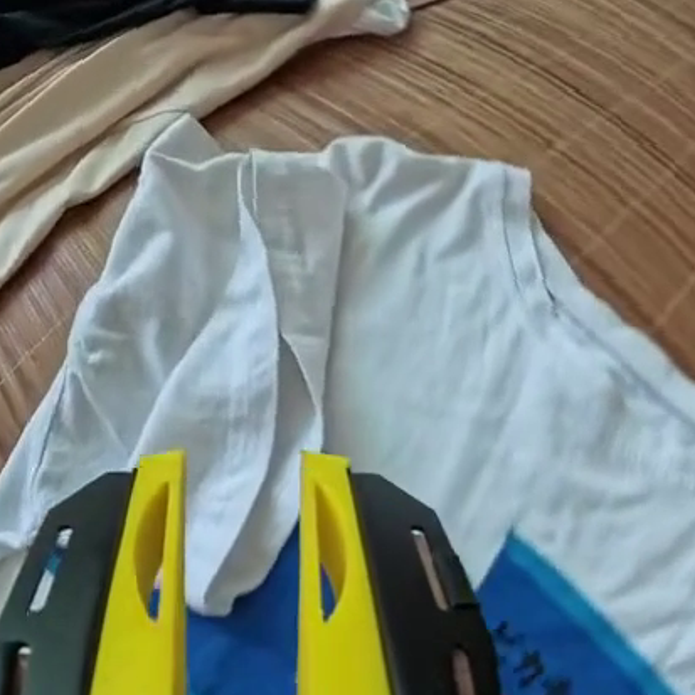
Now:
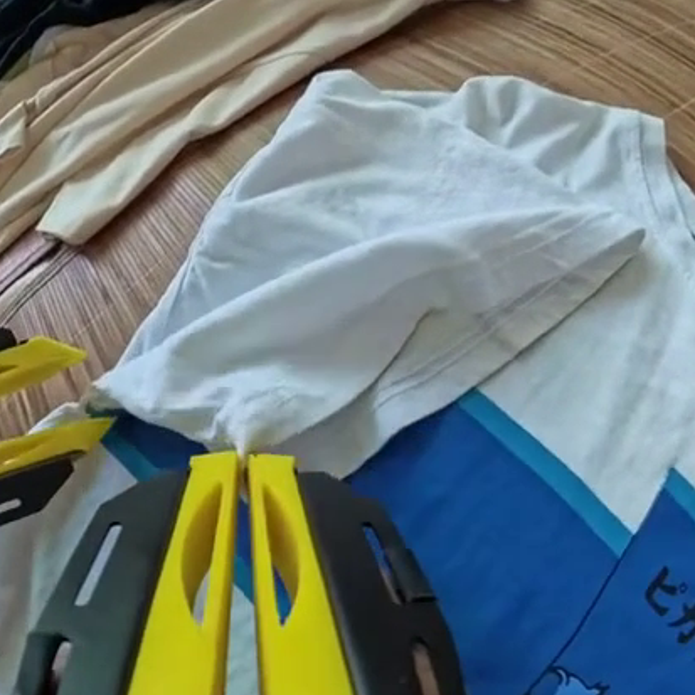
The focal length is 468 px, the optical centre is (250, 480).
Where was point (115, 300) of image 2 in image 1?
[4, 378]
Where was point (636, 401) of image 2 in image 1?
[478, 469]
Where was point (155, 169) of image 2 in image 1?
[35, 239]
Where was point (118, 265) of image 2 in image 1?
[5, 340]
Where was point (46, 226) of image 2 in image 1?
out of view
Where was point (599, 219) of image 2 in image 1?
[454, 286]
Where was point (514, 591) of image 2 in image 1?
hidden
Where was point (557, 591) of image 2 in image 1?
hidden
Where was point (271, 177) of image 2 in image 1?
[138, 258]
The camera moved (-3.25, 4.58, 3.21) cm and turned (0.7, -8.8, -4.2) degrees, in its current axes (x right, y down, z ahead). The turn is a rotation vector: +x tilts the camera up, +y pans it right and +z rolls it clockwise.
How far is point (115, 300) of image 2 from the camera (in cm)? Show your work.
Match in image 1: (4, 378)
Lens distortion: too large to triangulate
Depth by eye ≈ 32.0 cm
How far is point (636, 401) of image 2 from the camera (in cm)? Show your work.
Match in image 1: (478, 469)
Lens distortion: too large to triangulate
Depth by eye ≈ 18.3 cm
